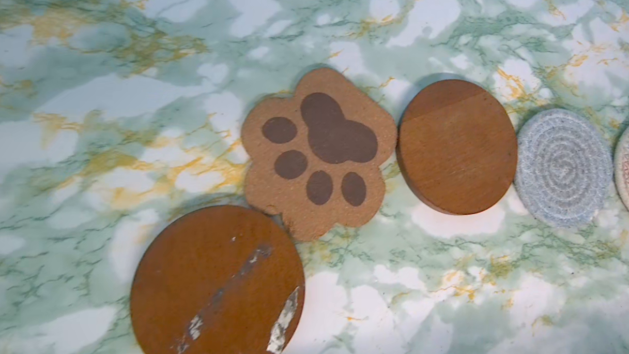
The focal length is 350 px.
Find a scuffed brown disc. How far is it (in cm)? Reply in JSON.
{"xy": [218, 278], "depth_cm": 23.7}
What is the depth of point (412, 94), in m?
0.303
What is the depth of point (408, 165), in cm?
28.2
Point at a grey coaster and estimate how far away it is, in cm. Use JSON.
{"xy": [563, 153], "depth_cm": 32.4}
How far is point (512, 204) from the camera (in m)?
0.312
